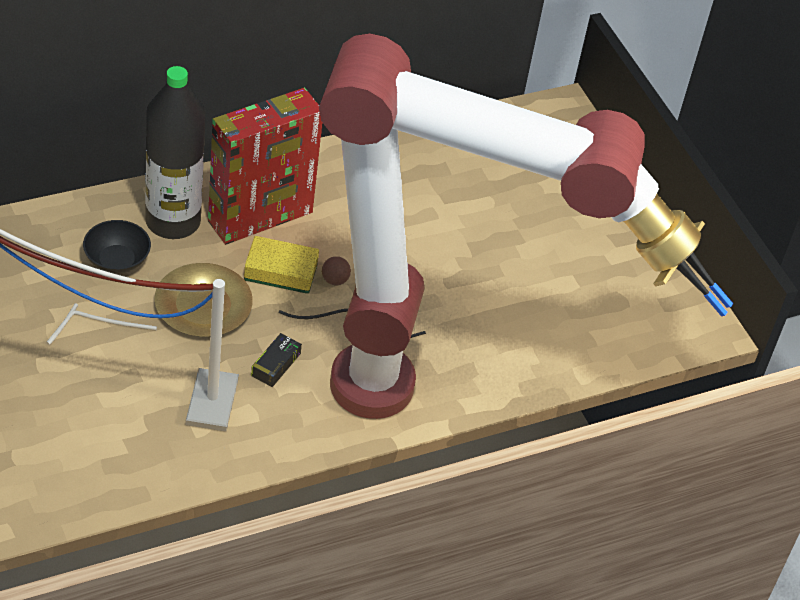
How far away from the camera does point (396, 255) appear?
2565mm

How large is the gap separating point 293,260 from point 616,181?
68.9 cm

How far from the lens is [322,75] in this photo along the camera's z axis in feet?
10.915

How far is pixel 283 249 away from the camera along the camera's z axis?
9.618ft

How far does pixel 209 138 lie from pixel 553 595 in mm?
1056

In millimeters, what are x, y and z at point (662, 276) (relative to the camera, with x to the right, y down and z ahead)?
(345, -31, 2475)

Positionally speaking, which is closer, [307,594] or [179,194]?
[307,594]

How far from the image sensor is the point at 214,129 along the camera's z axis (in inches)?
111.91

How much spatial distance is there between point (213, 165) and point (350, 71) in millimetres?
605

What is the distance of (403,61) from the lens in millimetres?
2388

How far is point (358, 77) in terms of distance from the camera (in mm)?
2330

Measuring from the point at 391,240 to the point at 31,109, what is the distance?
0.859 metres

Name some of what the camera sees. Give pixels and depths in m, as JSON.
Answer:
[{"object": "plate", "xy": [201, 317], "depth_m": 2.863}, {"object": "bottle", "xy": [174, 158], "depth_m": 2.835}]

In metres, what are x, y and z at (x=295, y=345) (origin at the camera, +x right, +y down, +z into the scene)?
(-0.156, 0.068, 2.820)

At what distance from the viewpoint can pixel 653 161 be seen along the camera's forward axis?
10.258ft

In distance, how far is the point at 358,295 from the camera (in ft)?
8.676

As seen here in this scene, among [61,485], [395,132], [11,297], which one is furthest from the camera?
[11,297]

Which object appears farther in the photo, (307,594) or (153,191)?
(153,191)
